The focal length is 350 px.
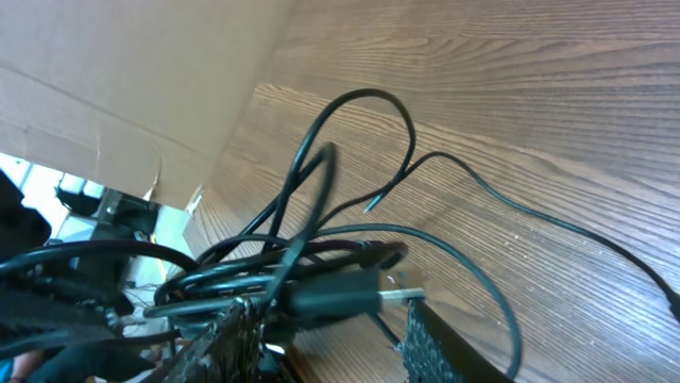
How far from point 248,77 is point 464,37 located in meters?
0.55

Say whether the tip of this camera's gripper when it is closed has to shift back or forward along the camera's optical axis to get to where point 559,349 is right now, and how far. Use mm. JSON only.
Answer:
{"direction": "forward", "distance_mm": 178}

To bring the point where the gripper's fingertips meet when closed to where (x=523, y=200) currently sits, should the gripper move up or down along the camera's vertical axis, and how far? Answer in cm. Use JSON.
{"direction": "up", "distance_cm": 2.4}

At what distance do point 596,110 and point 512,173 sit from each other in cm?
8.9

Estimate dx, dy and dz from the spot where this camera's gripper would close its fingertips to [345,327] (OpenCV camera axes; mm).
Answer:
(11, 134, 329)

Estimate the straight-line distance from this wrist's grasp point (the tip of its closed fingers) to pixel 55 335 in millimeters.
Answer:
92

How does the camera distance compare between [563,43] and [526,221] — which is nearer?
[526,221]

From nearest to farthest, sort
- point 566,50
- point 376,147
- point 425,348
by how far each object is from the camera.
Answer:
point 425,348 < point 566,50 < point 376,147

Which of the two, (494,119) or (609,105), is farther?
(494,119)

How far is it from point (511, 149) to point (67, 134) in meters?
0.79

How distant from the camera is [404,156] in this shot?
448mm

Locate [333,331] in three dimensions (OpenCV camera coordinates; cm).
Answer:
(-0.5, 18.0, 43.6)

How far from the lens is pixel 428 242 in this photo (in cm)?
38.3

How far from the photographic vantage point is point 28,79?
616 millimetres

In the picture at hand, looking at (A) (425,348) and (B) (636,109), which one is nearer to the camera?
(A) (425,348)

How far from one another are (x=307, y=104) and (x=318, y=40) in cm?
15.7

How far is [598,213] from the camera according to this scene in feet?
0.93

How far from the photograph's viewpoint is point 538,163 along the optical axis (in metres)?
0.33

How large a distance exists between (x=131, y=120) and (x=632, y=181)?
82.7cm

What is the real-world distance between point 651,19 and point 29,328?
469 mm

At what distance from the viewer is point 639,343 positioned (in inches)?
9.59

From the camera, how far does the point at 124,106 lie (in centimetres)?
71.4

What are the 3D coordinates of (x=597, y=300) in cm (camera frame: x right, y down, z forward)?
(20.3, 8.6, 26.6)

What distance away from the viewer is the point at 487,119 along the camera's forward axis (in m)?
0.38

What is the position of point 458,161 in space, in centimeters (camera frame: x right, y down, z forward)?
(13.7, -3.2, 38.9)

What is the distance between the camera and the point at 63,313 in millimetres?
110

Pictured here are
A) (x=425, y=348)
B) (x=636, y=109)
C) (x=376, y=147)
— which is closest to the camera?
(x=425, y=348)
